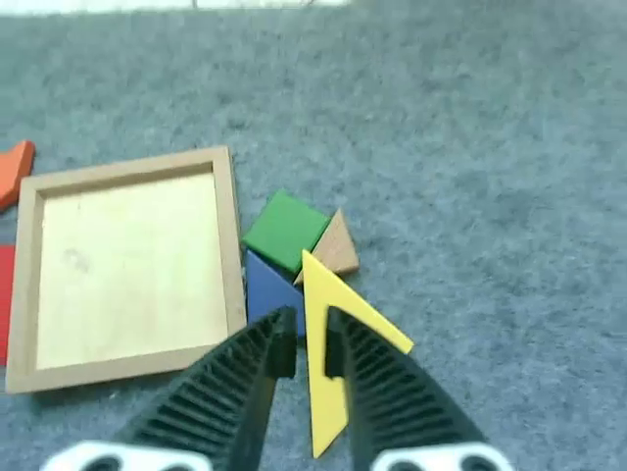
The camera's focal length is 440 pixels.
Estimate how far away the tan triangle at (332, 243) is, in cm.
22.0
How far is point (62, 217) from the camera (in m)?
0.248
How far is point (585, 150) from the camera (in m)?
0.221
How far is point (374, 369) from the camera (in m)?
0.101
